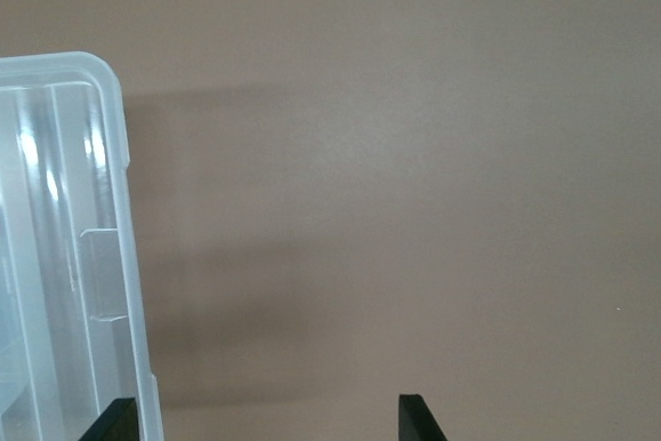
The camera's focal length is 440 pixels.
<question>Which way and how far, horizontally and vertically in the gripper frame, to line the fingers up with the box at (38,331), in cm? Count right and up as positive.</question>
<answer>[-23.5, -5.4]</answer>
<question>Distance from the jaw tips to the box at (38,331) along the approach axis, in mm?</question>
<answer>252</answer>
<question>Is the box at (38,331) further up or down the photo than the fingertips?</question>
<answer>up</answer>
